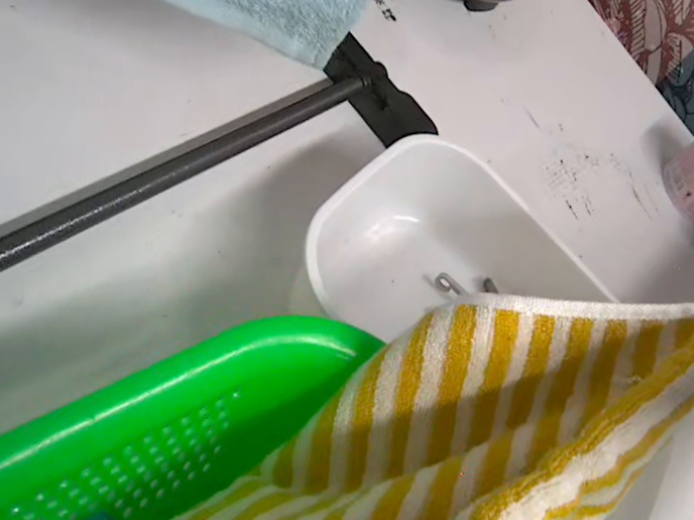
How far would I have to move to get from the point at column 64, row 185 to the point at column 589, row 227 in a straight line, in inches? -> They're about 15.1 in apart.
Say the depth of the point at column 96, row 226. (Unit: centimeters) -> Around 38.1 cm.
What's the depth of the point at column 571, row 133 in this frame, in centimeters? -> The point at column 571, row 133 sits about 60.4 cm away.
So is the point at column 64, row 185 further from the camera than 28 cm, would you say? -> yes
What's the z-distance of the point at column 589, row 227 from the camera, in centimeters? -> 55.1 cm or so.
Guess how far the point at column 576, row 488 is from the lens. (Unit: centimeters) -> Close to 18.8 cm.
